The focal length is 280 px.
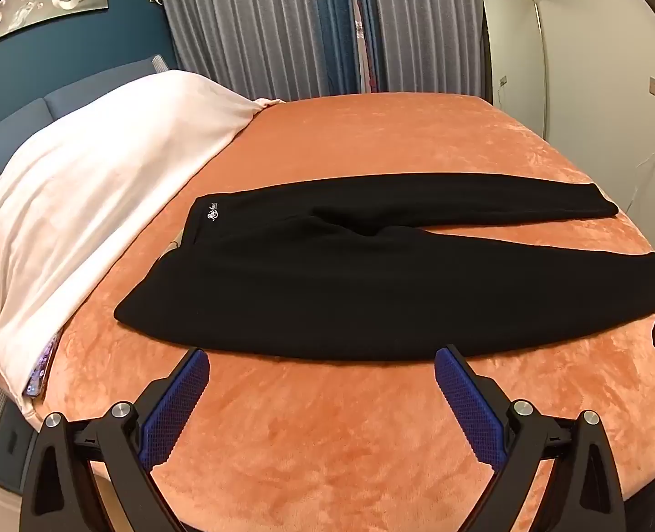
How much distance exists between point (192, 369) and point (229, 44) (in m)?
2.434

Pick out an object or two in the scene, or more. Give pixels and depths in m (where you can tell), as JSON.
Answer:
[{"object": "phone", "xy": [43, 366]}, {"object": "orange bed cover", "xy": [321, 443], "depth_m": 0.201}, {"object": "white blanket", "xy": [93, 202], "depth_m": 0.500}, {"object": "small white logo", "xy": [214, 212], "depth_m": 0.501}]

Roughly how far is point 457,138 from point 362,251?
23.13 inches

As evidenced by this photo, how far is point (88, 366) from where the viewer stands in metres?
0.277

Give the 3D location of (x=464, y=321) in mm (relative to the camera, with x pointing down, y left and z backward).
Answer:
(56, -140, -264)

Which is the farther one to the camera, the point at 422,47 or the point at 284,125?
the point at 422,47

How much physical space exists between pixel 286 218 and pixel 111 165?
562mm

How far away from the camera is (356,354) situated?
0.854ft

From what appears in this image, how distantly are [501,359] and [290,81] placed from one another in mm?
2225

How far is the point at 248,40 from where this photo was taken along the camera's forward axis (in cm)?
159.8

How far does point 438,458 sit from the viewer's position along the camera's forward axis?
0.574 feet

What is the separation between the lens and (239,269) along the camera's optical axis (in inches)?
14.54

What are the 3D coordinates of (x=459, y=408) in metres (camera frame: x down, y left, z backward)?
(0.050, -0.047, -0.083)

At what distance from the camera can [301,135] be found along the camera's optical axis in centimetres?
86.7

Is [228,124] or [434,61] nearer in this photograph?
[228,124]

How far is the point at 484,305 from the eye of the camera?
27.4 centimetres

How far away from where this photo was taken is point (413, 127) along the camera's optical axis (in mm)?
808

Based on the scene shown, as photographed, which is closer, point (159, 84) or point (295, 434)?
point (295, 434)
